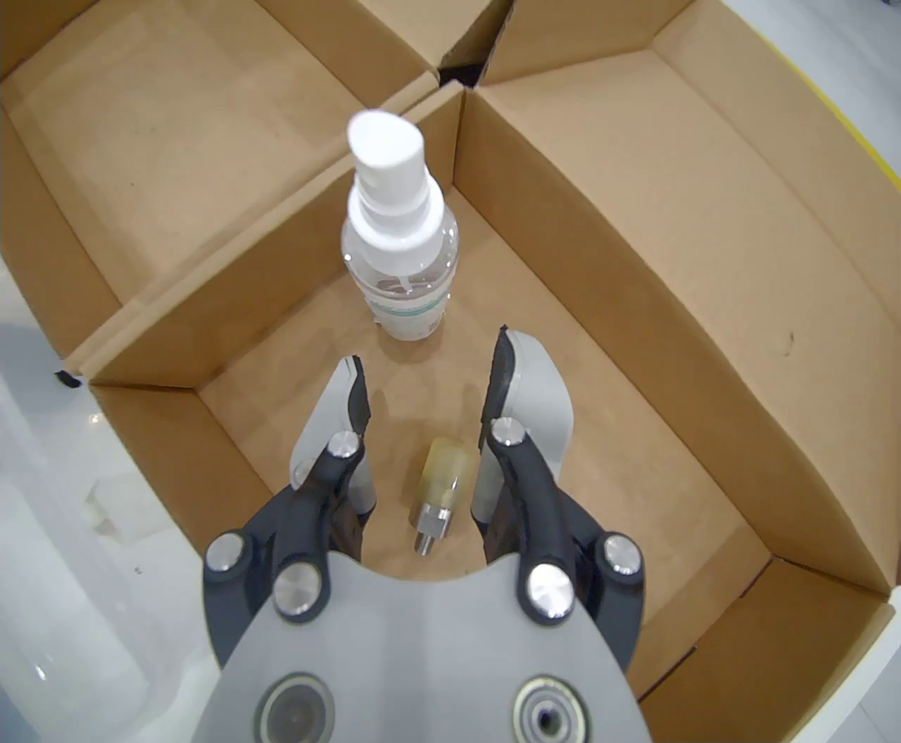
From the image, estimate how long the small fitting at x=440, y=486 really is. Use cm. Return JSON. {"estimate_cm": 6.3}
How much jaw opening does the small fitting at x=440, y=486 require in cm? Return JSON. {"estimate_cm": 2.1}
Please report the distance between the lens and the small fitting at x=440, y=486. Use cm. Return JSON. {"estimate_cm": 17.4}
